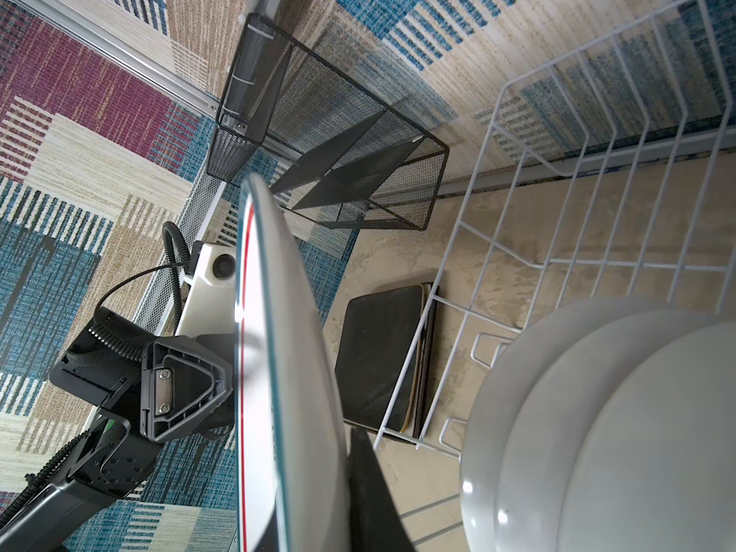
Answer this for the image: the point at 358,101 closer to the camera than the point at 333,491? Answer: nope
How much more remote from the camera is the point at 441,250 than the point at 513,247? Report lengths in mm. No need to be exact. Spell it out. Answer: one hundred five millimetres
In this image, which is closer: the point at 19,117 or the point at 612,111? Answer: the point at 612,111
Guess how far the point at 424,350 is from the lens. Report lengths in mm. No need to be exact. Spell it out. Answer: four hundred thirty-seven millimetres
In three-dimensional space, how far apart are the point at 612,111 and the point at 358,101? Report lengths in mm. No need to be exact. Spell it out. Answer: three hundred nineteen millimetres
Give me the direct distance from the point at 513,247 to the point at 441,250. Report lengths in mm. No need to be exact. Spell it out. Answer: one hundred twenty-five millimetres
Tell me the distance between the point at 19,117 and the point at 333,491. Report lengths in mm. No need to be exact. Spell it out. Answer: eight hundred thirty millimetres
